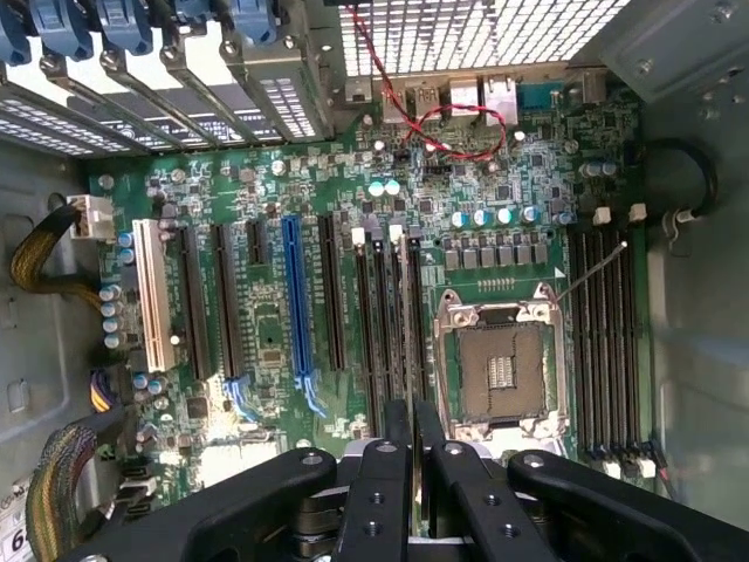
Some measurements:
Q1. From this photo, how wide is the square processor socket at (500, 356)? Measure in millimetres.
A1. 48

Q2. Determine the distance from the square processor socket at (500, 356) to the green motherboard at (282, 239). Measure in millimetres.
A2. 147

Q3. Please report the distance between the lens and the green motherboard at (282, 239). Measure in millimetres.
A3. 272

